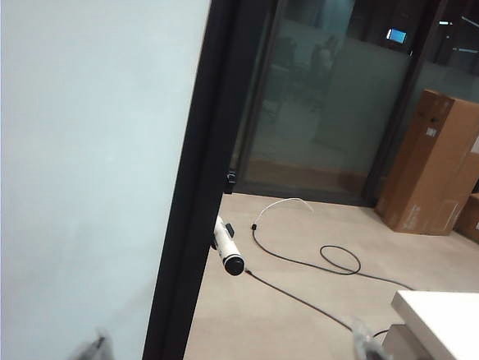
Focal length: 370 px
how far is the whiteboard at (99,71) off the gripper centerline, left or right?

10.5 cm left.

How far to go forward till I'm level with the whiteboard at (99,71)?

18.8 cm.

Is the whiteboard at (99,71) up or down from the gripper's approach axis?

Up.

